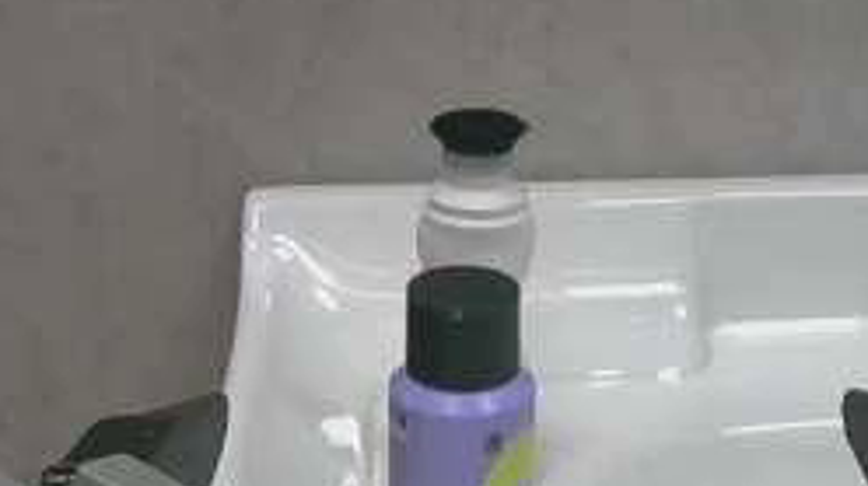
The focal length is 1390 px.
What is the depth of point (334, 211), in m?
0.652
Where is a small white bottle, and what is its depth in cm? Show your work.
Location: (474, 225)
Edges: (434, 185), (527, 198)
Size in the image = √((527 - 434)² + (198 - 185)²) = 94 px
True size ≈ 3.4 cm
Depth = focal length · true size / size in the image = 1390 · 3.4 / 94 = 50.3 cm
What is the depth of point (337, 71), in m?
0.657
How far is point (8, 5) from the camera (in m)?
0.639
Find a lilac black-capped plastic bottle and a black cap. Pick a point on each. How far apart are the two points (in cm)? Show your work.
Lilac black-capped plastic bottle: at (467, 452), depth ≈ 40.4 cm
Black cap: at (456, 305), depth ≈ 40.6 cm
Offset in the image plane ≈ 4.3 cm
Depth offset = 40.6 - 40.4 = 0.2 cm
Distance = √(offset in the image plane² + depth offset²) = √(4.3² + 0.2²) = 4.3 cm
